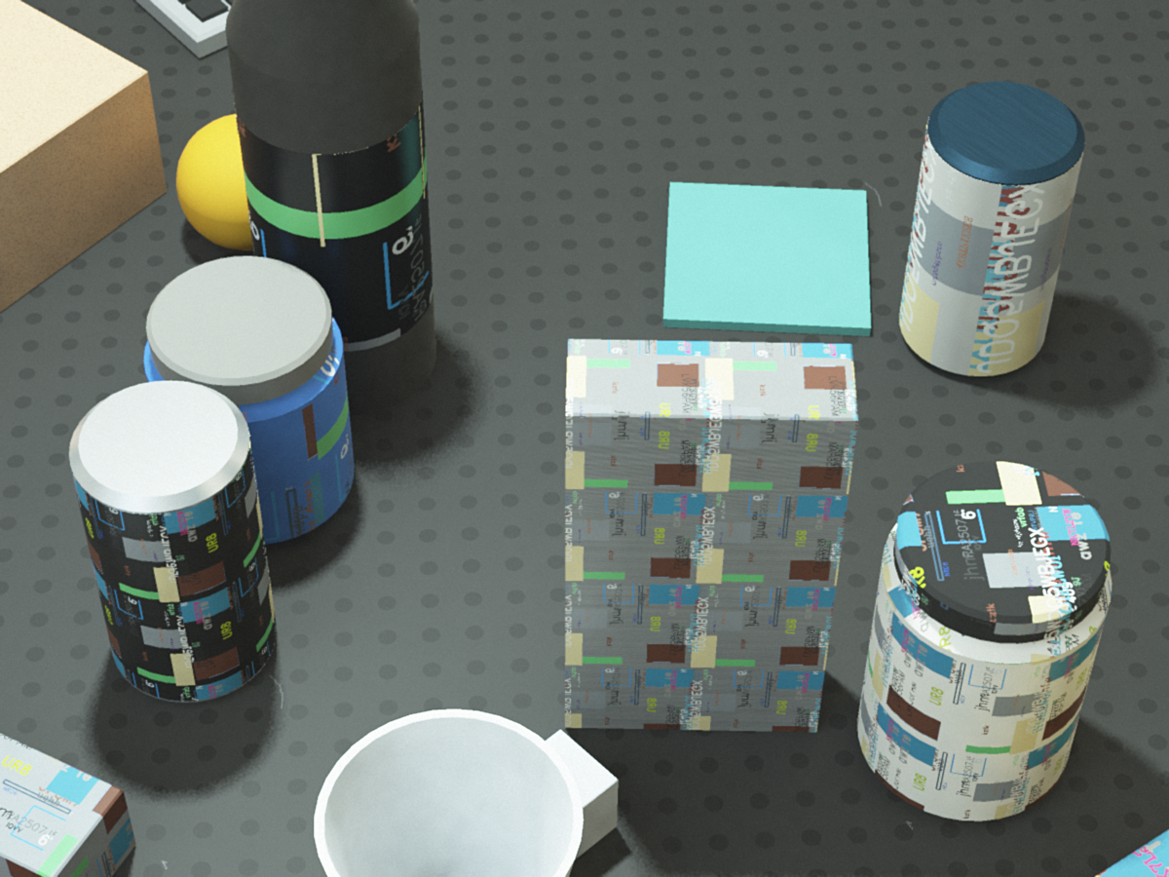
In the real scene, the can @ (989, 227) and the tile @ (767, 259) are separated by 14.2 centimeters, point to point.
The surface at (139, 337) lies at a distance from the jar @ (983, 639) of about 44.1 centimeters.
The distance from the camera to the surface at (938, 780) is 89.0 centimeters.
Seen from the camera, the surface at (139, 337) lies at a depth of 108.6 centimeters.
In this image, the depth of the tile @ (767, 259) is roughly 111.6 centimeters.
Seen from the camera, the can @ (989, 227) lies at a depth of 100.2 centimeters.
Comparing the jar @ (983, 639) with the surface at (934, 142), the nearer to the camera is the jar @ (983, 639).
